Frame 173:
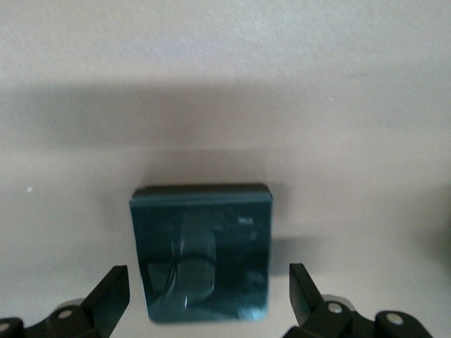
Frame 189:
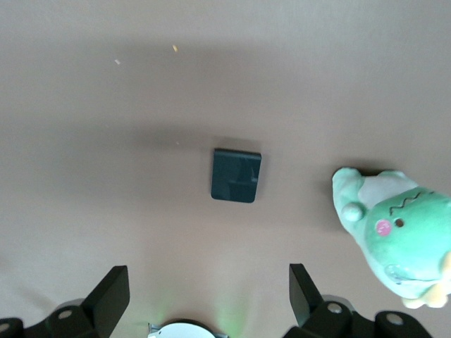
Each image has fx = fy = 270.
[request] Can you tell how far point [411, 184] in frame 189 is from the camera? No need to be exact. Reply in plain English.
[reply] In camera coordinates, point [411, 184] in frame 189 has a depth of 326 mm.
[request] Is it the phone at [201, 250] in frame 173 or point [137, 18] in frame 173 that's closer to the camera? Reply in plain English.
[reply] For the phone at [201, 250] in frame 173 versus point [137, 18] in frame 173, closer to the camera is point [137, 18] in frame 173.
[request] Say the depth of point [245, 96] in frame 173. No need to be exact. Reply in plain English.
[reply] The depth of point [245, 96] in frame 173 is 133 mm.
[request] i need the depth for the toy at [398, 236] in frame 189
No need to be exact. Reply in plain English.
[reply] In camera coordinates, the toy at [398, 236] in frame 189 has a depth of 269 mm.
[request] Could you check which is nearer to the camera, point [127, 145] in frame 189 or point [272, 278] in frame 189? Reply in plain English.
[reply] Looking at point [127, 145] in frame 189 and point [272, 278] in frame 189, what sits nearer the lens is point [127, 145] in frame 189.
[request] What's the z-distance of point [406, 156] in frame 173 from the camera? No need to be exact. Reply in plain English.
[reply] From the lens, point [406, 156] in frame 173 is about 147 mm away.
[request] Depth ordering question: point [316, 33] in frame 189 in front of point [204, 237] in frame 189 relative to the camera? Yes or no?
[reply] Yes
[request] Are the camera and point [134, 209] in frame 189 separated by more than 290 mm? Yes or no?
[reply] Yes
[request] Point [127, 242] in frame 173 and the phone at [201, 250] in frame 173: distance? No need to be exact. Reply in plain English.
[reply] The actual distance between point [127, 242] in frame 173 and the phone at [201, 250] in frame 173 is close to 48 mm.
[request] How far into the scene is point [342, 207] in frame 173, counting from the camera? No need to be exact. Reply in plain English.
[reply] Point [342, 207] in frame 173 has a depth from the camera of 156 mm.
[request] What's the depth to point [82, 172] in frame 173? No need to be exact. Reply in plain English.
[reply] The range from the camera to point [82, 172] in frame 173 is 143 mm.
